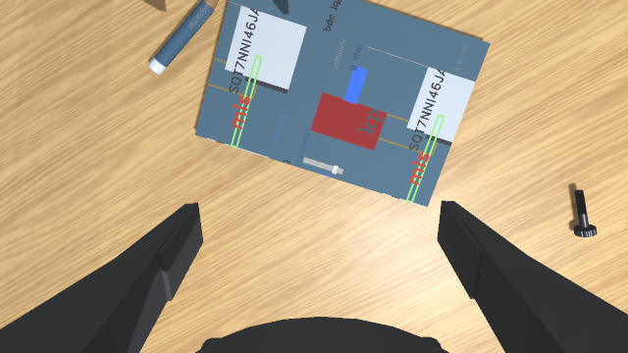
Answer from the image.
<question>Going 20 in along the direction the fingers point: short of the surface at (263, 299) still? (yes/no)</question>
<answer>no</answer>
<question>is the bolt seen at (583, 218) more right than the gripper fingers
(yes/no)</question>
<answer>yes</answer>
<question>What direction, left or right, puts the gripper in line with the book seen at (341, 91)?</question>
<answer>From what I can see, right.</answer>
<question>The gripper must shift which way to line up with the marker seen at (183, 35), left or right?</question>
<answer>Left, I think.</answer>
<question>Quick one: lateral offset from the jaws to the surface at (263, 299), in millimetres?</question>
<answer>Around 59 mm to the left.</answer>
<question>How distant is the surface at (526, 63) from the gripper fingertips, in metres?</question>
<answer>Close to 0.329 m.</answer>
